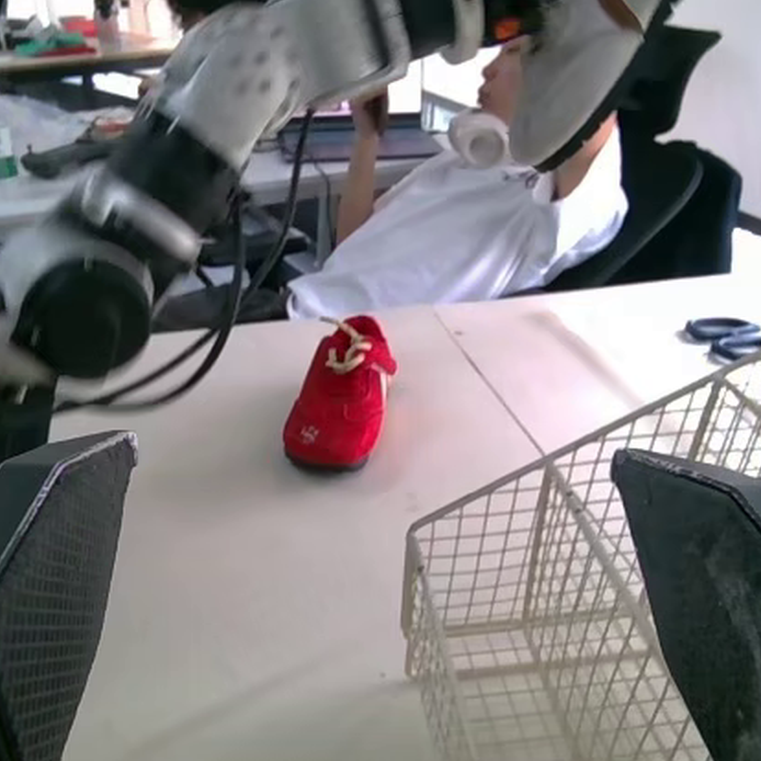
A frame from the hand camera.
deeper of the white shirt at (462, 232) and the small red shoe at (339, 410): the white shirt
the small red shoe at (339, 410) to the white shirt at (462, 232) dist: 60.6 centimetres
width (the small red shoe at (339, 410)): 6.7 centimetres
